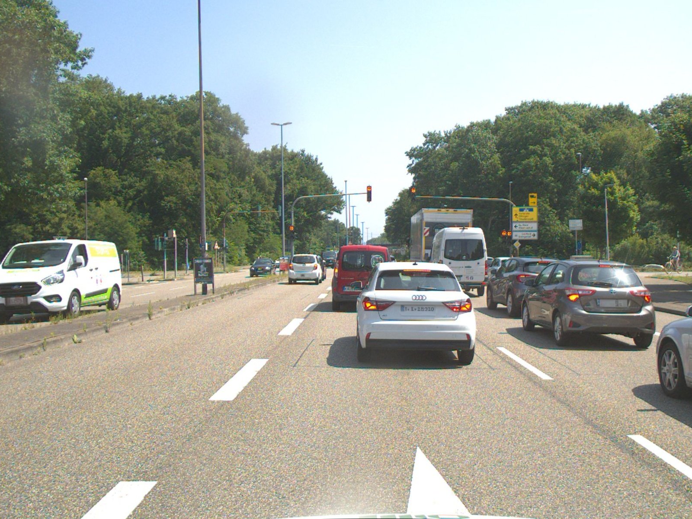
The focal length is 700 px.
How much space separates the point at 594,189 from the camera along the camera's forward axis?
53.5m

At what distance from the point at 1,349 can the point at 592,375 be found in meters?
8.21

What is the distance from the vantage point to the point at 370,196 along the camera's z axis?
177 feet

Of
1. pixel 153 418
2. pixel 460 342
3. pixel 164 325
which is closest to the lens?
pixel 153 418

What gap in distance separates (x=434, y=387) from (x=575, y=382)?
1.82 m

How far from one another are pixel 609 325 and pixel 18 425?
30.6ft

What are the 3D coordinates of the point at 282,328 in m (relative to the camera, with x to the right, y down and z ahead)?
(-1.33, 1.37, 14.74)

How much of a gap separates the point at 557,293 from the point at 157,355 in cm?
696

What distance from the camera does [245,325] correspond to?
597 inches

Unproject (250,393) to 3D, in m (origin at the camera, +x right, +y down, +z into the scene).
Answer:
(-1.07, 1.42, 7.84)

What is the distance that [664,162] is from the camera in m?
30.4

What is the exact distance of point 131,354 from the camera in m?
10.7

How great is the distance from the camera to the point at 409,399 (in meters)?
7.45

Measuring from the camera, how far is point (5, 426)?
630 cm

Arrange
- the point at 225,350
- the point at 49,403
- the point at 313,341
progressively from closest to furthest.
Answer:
the point at 49,403
the point at 225,350
the point at 313,341

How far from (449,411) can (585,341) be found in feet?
22.0

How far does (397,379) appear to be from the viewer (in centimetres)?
865

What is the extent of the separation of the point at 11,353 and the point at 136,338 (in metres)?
3.02

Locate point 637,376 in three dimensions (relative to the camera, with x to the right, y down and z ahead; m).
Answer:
(3.80, 1.46, 8.96)

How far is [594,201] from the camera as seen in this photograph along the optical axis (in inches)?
2114

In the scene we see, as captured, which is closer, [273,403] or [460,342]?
[273,403]

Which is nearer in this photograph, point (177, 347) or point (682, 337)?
point (682, 337)

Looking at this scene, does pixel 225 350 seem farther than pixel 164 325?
No
